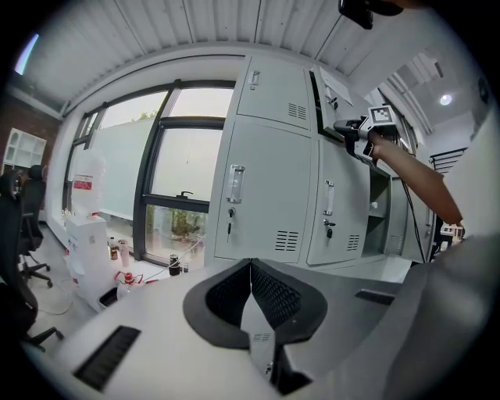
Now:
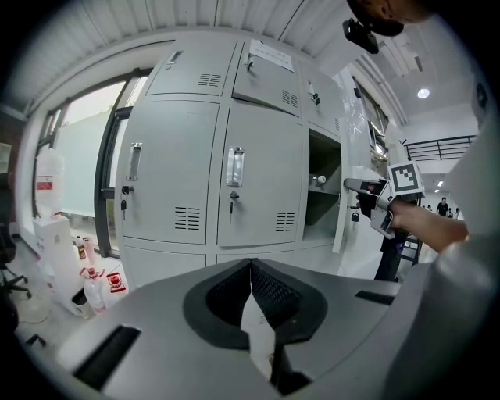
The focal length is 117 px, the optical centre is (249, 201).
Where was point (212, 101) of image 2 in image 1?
[304, 134]
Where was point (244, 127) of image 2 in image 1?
[331, 162]
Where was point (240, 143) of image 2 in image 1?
[330, 177]
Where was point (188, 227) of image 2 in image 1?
[286, 249]
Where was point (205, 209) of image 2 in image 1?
[302, 233]
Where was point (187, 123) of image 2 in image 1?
[287, 154]
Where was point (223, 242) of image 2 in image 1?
[311, 261]
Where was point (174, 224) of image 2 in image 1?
[275, 246]
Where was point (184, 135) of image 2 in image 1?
[286, 165]
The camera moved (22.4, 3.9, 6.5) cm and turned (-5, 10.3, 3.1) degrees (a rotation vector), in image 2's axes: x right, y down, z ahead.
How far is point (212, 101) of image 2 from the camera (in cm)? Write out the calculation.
In image 1: (304, 134)
Lens distortion: too large to triangulate
Depth by eye: about 28.9 cm
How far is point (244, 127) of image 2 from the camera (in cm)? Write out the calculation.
In image 1: (331, 162)
Lens distortion: too large to triangulate
Depth by eye: about 31.6 cm
